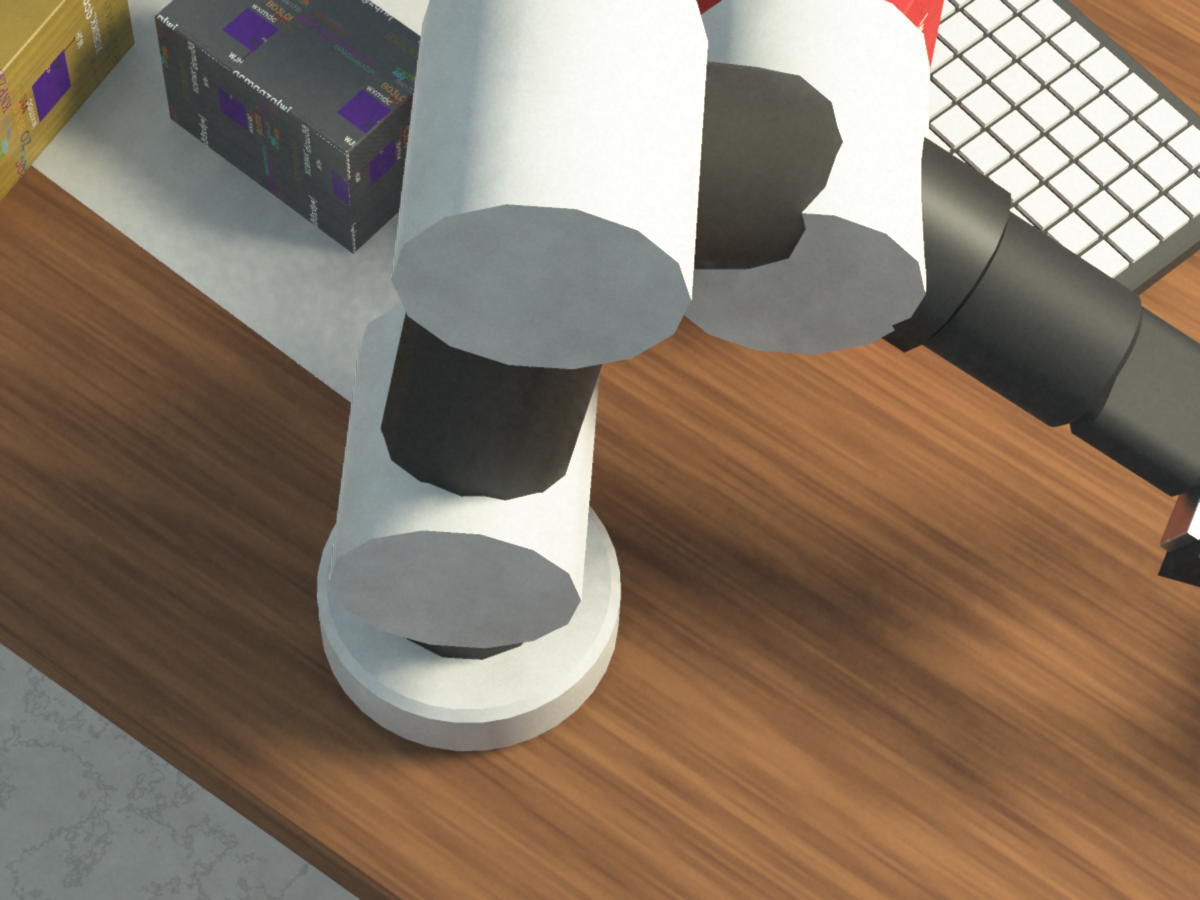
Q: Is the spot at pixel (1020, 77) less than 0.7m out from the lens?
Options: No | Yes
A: No
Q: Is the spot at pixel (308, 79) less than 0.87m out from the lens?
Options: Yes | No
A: No
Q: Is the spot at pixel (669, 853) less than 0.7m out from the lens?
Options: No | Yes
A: No
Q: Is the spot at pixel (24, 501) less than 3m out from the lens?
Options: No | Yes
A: Yes
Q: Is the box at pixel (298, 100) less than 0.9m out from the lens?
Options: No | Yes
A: No
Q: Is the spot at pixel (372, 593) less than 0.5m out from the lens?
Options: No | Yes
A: No
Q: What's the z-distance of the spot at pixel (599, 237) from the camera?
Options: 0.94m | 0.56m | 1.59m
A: 0.94m
